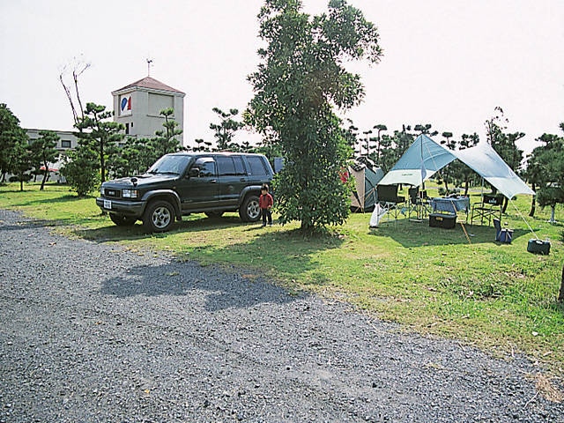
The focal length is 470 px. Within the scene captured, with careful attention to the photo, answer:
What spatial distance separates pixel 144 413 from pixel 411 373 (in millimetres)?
2030

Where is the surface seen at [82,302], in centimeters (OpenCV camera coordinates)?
(-231, 106, 542)

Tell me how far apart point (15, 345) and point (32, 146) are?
27.1 metres

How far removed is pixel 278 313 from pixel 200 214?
9.96 meters

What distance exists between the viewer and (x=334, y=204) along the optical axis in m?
10.2

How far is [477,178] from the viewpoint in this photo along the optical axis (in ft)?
84.7

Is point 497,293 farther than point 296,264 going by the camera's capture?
No

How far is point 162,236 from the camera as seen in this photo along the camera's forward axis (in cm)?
1035

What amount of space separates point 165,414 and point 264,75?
8154 millimetres

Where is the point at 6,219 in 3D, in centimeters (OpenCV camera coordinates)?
(-778, 24, 1321)

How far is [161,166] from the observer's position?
39.5ft

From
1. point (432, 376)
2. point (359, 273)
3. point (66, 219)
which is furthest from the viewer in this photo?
point (66, 219)

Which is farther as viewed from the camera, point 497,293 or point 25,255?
point 25,255

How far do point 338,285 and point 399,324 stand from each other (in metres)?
1.61

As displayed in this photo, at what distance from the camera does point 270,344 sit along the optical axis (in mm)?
4254

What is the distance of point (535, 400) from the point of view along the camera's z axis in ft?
10.8

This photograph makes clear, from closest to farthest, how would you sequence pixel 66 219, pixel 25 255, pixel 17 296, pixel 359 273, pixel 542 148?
1. pixel 17 296
2. pixel 359 273
3. pixel 25 255
4. pixel 66 219
5. pixel 542 148

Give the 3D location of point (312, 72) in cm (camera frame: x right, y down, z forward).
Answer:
(63, -286, 963)

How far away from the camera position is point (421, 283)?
6398 millimetres

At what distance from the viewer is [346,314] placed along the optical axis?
5129 mm

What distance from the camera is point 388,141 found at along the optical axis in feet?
114

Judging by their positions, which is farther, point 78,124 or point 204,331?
point 78,124

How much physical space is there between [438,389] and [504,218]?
12431 mm
